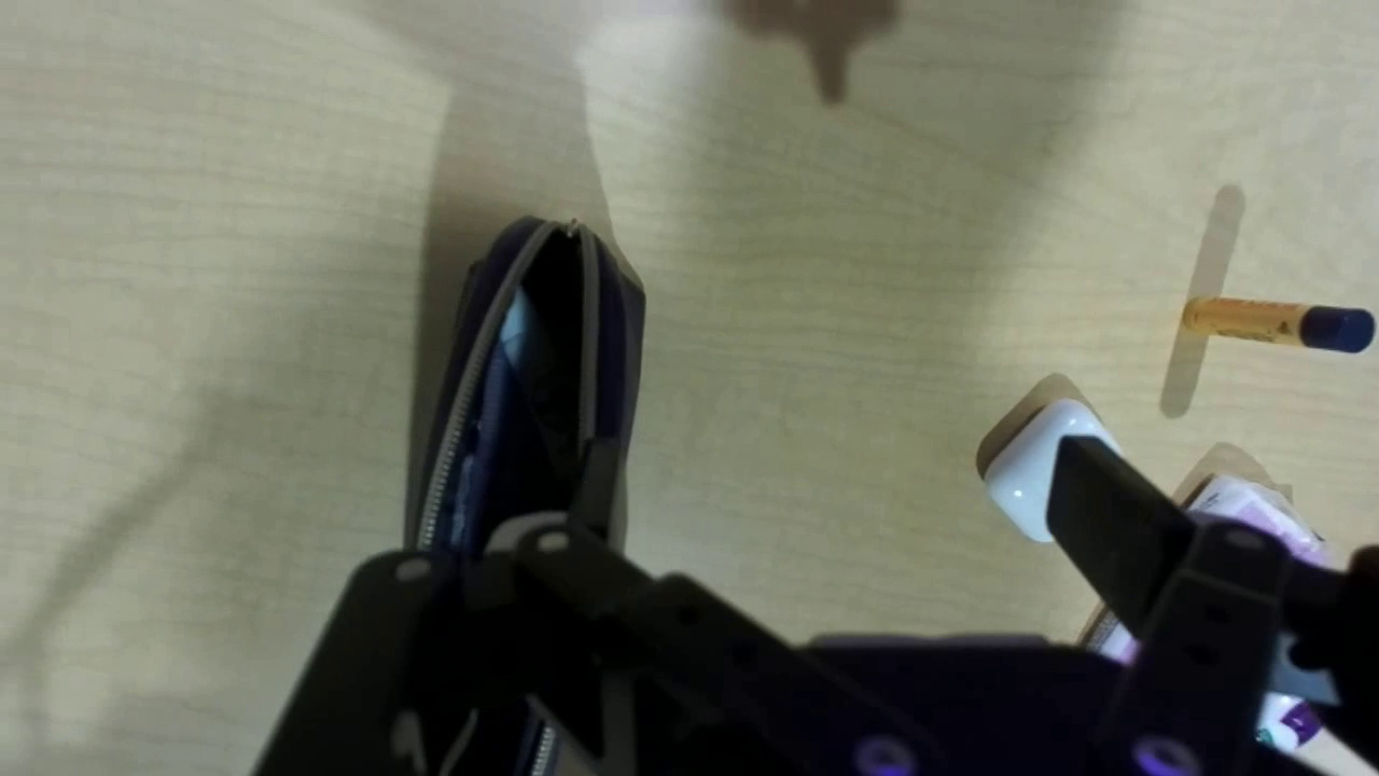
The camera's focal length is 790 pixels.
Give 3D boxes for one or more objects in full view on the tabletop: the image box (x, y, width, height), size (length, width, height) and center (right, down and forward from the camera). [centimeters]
orange glue stick: [1182, 297, 194, 57]; [1.6, 1.5, 6.6]; [21.9, -2.5, 30.1] cm

